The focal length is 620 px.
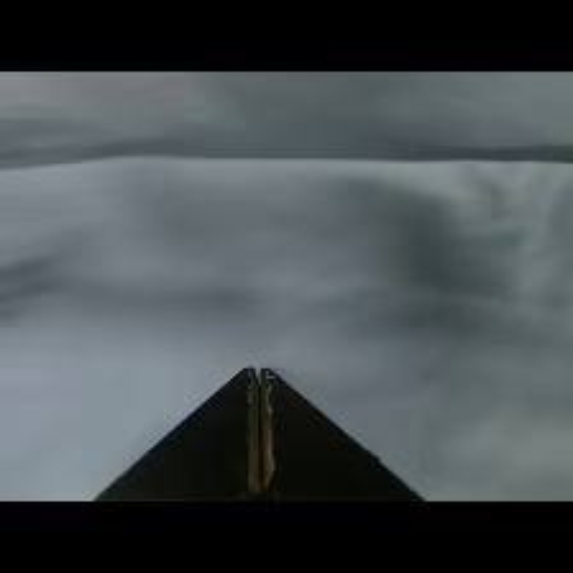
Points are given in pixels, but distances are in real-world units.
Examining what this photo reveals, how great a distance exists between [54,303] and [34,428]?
0.043m

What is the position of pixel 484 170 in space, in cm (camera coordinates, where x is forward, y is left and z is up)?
(32.5, -11.5, 6.7)

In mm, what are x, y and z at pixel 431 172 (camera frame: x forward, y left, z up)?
(308, -82, 62)

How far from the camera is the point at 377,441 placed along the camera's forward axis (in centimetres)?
30.0

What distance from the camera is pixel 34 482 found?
0.207 meters

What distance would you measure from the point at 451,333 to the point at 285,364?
97mm

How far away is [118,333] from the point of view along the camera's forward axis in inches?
8.72

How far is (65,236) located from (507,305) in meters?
0.229

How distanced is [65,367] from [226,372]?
0.221ft

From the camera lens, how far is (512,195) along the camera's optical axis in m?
0.328

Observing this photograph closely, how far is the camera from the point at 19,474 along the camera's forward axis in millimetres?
204

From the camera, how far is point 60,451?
8.33 inches

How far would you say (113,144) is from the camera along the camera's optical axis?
214mm

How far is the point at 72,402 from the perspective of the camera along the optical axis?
214 millimetres

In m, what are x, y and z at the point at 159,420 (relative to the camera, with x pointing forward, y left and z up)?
(0.236, 0.041, -0.048)

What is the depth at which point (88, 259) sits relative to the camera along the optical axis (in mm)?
213

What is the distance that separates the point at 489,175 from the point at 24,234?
237mm
